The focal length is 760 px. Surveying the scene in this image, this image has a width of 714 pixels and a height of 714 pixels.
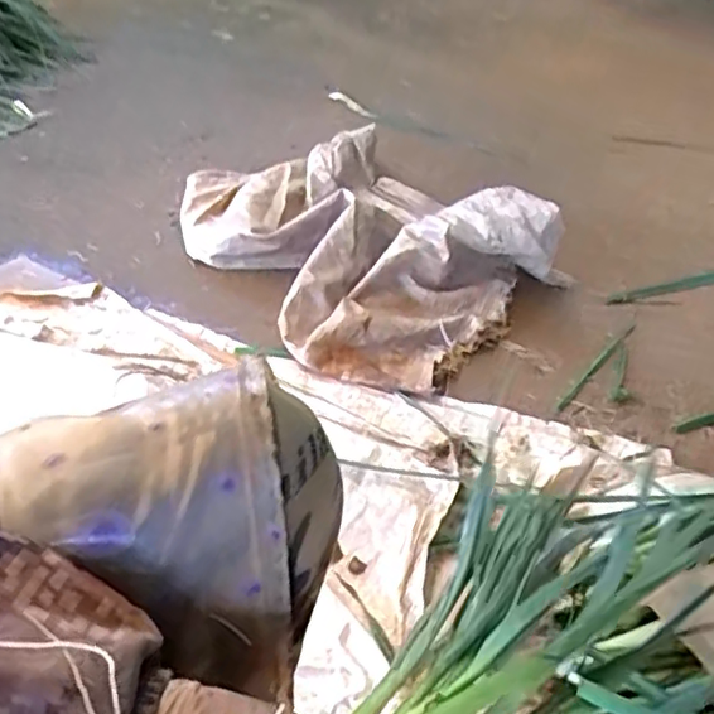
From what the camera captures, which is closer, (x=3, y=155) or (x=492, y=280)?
(x=492, y=280)

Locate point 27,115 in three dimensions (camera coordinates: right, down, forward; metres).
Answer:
(-0.671, -0.491, 1.538)

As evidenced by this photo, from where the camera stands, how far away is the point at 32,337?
99.5 centimetres

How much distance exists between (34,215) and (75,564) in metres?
1.09

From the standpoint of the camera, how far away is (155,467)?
34.0 cm

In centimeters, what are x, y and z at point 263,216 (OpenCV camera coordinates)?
(-14.9, -22.3, 120.1)

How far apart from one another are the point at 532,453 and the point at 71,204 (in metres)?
0.90

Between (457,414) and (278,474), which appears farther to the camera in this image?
(457,414)

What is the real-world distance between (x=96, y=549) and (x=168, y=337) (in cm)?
73.8

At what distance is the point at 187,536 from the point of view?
0.34 m

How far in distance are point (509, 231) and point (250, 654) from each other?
79.0cm

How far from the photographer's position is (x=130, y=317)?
3.532 ft

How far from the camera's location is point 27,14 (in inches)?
66.58

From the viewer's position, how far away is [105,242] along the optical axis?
1.22m

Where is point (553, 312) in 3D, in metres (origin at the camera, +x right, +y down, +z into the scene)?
(0.288, -0.066, 1.108)

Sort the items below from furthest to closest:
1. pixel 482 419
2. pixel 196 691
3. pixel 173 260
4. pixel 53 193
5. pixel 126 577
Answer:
1. pixel 53 193
2. pixel 173 260
3. pixel 482 419
4. pixel 126 577
5. pixel 196 691

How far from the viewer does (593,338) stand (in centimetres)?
106.8

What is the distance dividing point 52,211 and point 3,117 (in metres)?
0.40

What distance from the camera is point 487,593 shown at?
0.43 meters

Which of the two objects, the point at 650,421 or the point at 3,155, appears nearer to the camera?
the point at 650,421

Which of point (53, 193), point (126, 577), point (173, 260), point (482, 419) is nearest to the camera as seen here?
point (126, 577)

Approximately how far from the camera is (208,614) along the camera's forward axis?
1.141 ft

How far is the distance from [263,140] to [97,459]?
1352 millimetres
